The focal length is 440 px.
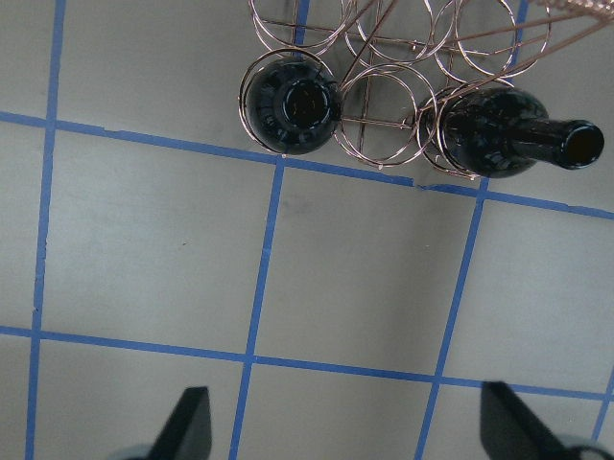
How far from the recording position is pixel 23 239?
482 millimetres

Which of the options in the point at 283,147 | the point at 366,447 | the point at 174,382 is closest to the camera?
the point at 283,147

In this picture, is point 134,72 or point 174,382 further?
point 174,382

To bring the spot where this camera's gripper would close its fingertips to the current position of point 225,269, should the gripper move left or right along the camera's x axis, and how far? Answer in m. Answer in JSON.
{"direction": "left", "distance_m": 0.110}

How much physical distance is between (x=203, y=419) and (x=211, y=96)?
396mm

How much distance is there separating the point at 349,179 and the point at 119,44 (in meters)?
0.279

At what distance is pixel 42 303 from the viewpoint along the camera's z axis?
0.498m

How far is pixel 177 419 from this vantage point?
12.2 centimetres

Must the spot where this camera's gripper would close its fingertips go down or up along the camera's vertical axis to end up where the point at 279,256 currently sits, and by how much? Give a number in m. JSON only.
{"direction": "up", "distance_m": 0.026}

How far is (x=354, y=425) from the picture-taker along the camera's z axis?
55.9 centimetres

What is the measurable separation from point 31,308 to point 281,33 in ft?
1.349

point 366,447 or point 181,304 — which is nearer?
point 181,304

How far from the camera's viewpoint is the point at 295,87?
0.233 metres

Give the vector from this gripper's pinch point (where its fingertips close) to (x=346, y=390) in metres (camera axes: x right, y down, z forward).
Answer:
(0.031, 0.143, 0.390)

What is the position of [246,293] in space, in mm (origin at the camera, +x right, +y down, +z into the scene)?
(-77, 78, 515)

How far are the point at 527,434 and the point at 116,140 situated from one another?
468 mm

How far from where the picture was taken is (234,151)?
48.3 centimetres

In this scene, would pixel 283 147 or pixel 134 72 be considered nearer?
pixel 283 147

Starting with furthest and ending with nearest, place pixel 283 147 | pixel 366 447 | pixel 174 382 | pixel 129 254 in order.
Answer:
pixel 366 447
pixel 174 382
pixel 129 254
pixel 283 147

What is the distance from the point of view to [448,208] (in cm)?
51.6

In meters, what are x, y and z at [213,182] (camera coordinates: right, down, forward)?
(-0.109, -0.049, 0.488)

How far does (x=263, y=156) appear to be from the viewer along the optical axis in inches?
19.17

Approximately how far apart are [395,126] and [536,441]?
0.416 m

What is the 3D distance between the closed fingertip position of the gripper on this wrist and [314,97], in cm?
15.0

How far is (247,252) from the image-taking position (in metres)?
0.506

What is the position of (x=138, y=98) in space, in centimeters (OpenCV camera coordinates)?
(-18.3, -13.5, 46.5)

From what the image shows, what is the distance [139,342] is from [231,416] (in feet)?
0.472
